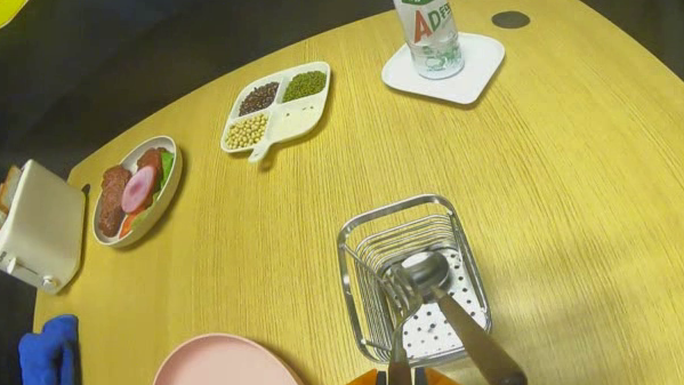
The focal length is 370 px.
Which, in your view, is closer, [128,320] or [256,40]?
[128,320]

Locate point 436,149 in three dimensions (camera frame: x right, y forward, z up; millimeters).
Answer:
(92, 360, 50)

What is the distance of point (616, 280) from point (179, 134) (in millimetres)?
654

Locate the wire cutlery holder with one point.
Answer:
(360, 286)

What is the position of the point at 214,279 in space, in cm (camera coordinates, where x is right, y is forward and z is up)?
(-14.0, 37.7, -10.2)

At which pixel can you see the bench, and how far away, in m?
[632,201], 0.242 m

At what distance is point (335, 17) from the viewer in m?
0.612

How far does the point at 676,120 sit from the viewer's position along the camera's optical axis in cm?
26.1

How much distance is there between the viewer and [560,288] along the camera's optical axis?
231mm

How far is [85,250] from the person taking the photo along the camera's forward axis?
1.778 feet

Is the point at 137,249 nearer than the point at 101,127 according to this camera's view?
Yes

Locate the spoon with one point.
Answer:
[460,314]

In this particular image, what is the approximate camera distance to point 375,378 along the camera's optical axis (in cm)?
12.4

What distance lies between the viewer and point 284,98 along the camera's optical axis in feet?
1.668

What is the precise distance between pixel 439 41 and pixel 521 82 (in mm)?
106

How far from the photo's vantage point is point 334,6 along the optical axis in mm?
594

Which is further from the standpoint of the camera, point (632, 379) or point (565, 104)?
point (565, 104)

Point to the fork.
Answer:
(402, 338)

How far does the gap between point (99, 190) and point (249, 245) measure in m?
0.474

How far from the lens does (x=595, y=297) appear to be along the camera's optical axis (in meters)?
0.214
